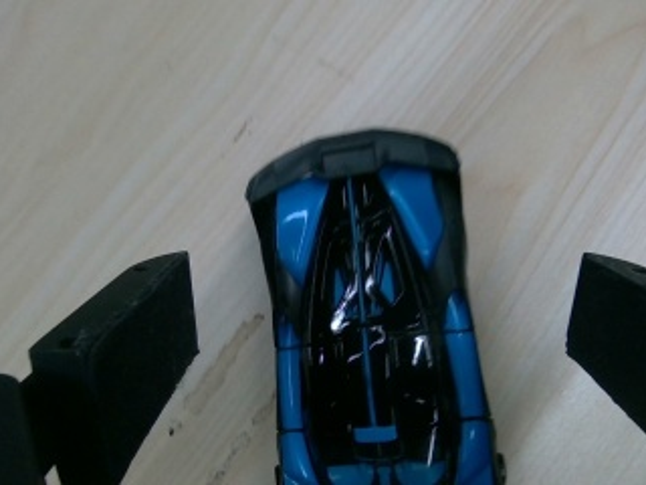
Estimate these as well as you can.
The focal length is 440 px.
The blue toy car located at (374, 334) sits 5.0 in from the camera.
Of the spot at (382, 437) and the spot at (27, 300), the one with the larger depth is the spot at (27, 300).
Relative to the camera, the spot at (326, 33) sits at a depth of 7.7 in.
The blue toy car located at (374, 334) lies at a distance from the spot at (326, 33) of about 5.5 in.
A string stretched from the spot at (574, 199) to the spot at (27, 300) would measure 9.1 in.
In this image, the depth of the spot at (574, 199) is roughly 6.0 in.
